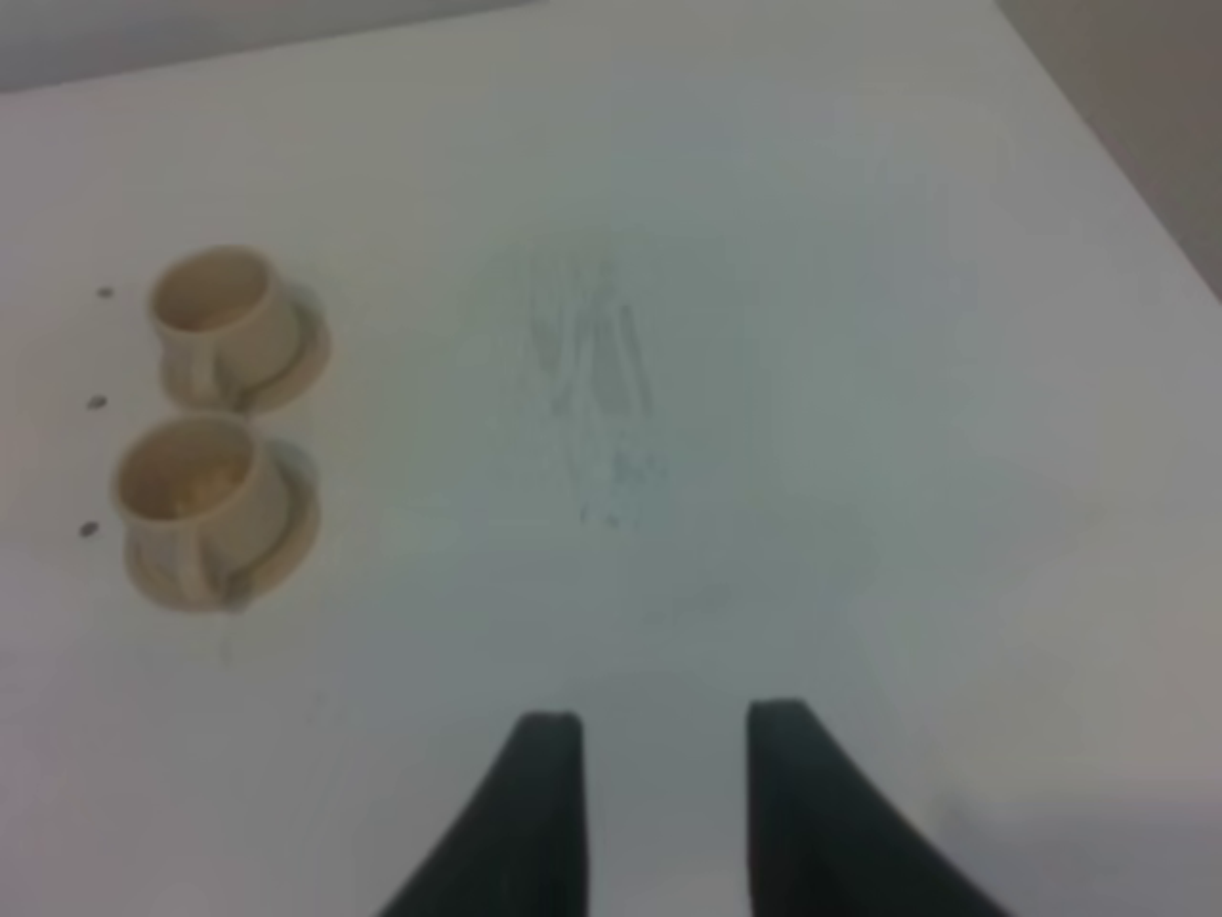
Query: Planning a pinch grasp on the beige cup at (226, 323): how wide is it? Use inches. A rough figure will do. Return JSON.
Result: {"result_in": 2}
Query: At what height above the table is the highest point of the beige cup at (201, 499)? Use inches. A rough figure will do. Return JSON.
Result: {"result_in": 2}
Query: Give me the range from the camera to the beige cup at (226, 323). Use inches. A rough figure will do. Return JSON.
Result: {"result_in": 20}
